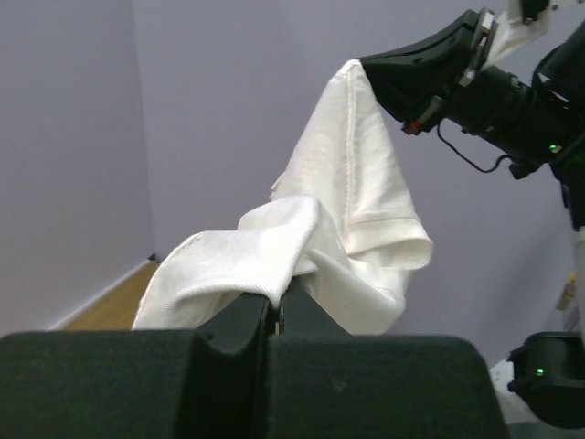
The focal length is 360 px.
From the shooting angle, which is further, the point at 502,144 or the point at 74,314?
the point at 74,314

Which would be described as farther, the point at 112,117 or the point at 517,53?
the point at 112,117

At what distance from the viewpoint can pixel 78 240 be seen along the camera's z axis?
0.818 meters

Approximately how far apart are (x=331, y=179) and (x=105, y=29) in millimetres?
717

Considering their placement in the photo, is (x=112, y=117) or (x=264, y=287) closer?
(x=264, y=287)

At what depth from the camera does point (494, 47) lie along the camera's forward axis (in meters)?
0.281

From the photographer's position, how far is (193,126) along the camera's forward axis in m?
0.847

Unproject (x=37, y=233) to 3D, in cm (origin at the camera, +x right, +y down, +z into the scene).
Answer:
(-52.3, 2.0, 71.8)

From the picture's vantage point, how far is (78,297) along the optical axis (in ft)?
2.847

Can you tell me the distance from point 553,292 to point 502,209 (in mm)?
210

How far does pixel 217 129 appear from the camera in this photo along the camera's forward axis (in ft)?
2.720

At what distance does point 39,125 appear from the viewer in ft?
2.166

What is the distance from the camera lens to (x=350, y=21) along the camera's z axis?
640 mm

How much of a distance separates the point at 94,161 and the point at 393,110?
70.1cm

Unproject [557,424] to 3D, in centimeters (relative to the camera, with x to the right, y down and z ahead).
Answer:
(29.4, 22.5, 39.7)

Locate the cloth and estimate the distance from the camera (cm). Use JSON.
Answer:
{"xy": [356, 210], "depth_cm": 25.2}

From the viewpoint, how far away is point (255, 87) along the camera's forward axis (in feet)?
2.471

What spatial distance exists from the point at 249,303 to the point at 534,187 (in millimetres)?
723
